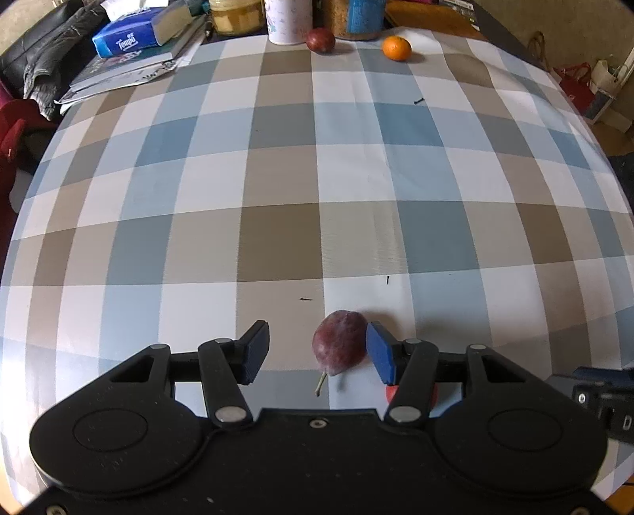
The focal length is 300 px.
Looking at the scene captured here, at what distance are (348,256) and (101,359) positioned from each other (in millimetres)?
224

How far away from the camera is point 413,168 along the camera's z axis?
0.827 ft

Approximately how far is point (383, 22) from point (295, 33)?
135 mm

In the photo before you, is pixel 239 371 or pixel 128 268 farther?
pixel 128 268

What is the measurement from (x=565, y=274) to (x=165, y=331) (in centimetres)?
35.9

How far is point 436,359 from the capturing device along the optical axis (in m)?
0.087

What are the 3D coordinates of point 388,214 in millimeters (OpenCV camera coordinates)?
(56, -36, 234)

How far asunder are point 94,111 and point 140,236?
0.917 ft

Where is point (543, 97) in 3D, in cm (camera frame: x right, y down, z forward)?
(35.8, -25.7, 31.8)

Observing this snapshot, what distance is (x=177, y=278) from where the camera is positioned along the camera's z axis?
0.704 feet

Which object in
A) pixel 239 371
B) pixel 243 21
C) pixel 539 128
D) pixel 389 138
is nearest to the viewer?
pixel 239 371

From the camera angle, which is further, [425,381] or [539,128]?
[539,128]

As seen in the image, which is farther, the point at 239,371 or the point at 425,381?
the point at 239,371

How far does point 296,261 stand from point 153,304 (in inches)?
4.74

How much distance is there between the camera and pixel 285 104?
28.4cm

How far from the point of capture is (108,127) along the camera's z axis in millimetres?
287

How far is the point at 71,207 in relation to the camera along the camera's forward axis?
0.798 feet

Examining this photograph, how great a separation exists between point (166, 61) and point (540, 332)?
1.898 ft

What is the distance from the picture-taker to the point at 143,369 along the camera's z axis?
0.081 metres

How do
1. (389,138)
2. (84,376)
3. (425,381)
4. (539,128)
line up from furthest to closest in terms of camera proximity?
(539,128) → (389,138) → (84,376) → (425,381)

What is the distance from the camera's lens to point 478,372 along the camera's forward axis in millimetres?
74

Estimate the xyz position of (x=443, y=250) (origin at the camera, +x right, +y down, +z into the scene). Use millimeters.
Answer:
(99, -7, 223)

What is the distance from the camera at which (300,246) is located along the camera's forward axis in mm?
224
